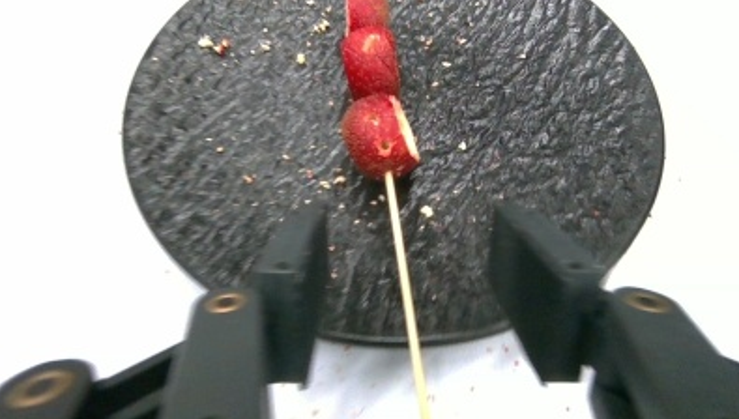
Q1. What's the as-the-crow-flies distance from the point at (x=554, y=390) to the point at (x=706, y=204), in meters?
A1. ~0.101 meters

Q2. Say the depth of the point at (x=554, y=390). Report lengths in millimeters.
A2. ~129 millimeters

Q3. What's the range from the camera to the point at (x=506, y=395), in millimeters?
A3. ~128 millimeters

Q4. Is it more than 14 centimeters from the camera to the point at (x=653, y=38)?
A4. yep

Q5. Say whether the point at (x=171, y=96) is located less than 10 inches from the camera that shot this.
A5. yep

